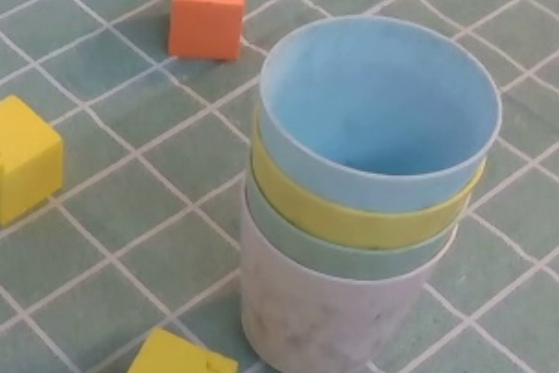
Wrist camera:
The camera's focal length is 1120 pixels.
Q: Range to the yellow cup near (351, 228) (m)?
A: 0.355
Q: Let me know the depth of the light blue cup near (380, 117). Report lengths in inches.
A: 15.4
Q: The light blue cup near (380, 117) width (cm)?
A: 7.3
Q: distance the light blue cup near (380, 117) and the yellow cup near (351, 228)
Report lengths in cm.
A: 5.6
